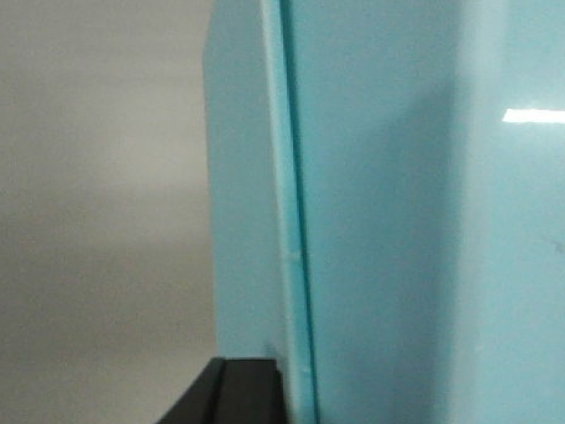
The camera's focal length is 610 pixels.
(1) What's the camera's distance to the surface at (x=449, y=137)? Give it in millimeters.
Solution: It's about 61 mm away.
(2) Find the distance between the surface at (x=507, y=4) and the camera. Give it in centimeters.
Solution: 14.4 cm or so.
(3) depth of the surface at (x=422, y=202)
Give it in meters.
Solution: Around 0.066 m.
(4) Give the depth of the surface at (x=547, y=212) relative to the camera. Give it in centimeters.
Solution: It's roughly 15.4 cm from the lens.
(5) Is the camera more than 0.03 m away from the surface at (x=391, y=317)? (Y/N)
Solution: Y
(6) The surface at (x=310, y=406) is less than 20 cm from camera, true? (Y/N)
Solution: Y
